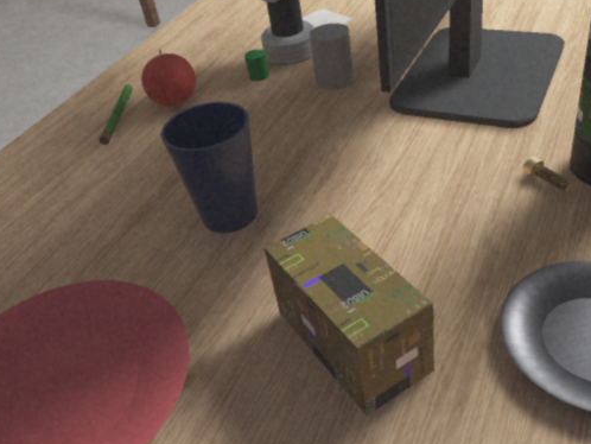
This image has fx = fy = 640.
Q: Give me the depth of the bolt seen at (547, 175). In mm, please. No need to be exact. Leave out the unit.
A: 602
Q: At what distance from the camera does the spot at (64, 293) appear in mm? No need to be exact. Leave out the unit.
A: 571
Q: Quick one: the cylinder seen at (331, 56) or the cup seen at (216, 166), which is farther out from the camera?
A: cylinder
